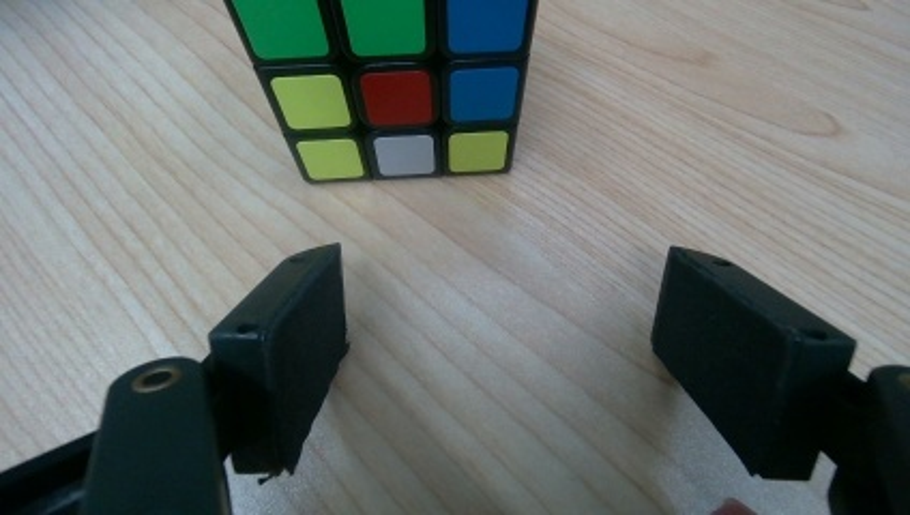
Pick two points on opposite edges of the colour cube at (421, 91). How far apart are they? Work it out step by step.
True size ≈ 4.9 cm
Edges: (265, 91), (522, 91)
Size in the image = 522 - 265 = 257 px
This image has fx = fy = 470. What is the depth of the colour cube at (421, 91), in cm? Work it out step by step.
Distance = focal length · true size / size in the image = 470 · 4.9 / 257 = 9.0 cm
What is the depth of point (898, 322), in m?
0.11
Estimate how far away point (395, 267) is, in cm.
11.3
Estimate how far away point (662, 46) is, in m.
0.15
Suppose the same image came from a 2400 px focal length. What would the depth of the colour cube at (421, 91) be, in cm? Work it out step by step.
Distance = focal length · true size / size in the image = 2400 · 4.9 / 257 = 45.8 cm
